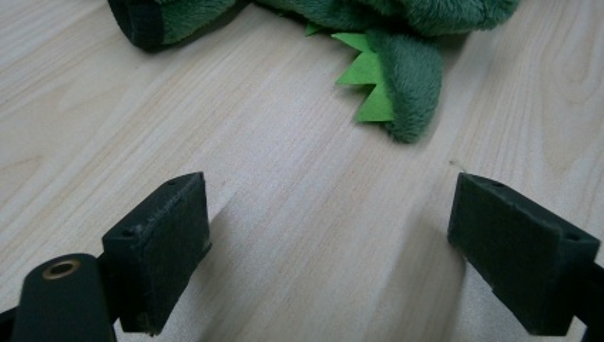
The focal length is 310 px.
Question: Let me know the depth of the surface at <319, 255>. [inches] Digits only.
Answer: 3.9

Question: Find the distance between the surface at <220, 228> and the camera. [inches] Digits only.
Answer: 4.1

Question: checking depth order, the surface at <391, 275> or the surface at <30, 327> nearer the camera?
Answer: surface at <30, 327>

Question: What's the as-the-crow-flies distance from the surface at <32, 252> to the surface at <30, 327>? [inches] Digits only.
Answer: 3.0

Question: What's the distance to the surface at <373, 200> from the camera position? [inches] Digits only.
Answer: 4.2

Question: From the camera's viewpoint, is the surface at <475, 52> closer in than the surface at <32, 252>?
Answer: No.

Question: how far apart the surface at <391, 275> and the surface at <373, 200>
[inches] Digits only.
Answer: 1.0

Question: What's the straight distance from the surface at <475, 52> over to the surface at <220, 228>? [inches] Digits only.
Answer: 5.4

